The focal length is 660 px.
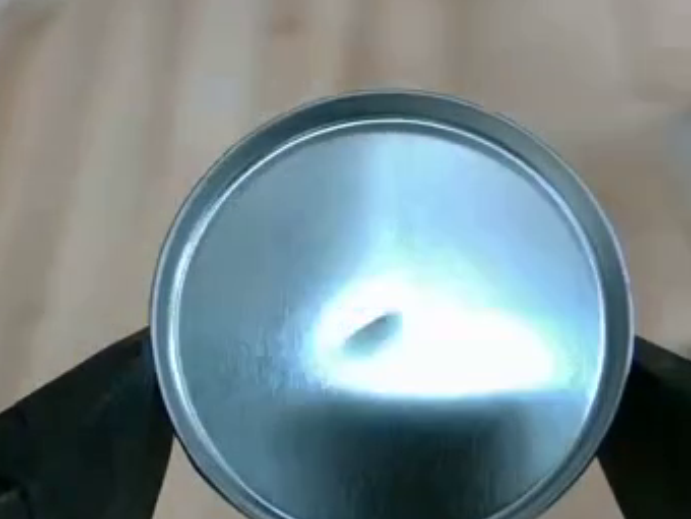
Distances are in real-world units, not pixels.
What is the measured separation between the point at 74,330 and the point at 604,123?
14.42 inches

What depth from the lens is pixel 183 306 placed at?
93mm

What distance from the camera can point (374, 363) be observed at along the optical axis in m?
0.095

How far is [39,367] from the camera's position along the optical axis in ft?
1.138

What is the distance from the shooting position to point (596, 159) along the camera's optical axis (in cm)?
44.4

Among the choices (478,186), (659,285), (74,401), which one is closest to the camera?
(74,401)

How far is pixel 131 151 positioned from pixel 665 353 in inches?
14.24

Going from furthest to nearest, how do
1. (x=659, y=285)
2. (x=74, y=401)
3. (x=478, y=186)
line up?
(x=659, y=285), (x=478, y=186), (x=74, y=401)

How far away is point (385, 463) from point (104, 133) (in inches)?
14.27

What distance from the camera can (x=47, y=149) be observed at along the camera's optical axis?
15.51 inches

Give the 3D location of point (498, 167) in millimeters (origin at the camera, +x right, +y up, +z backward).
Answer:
(23, 14, -98)

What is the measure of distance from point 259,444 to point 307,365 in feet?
0.042

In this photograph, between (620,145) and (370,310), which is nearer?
(370,310)

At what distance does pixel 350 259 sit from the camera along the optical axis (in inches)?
3.77

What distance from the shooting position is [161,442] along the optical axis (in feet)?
0.311

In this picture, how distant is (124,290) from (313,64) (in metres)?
0.195

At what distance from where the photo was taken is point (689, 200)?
0.442m

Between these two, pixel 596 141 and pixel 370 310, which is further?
pixel 596 141

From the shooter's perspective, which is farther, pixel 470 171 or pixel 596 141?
pixel 596 141

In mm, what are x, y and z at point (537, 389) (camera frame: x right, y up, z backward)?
(27, -18, -93)

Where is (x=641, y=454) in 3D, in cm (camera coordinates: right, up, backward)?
(4.0, -2.6, -8.9)

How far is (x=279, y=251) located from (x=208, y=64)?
36.8cm

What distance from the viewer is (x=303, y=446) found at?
92 mm
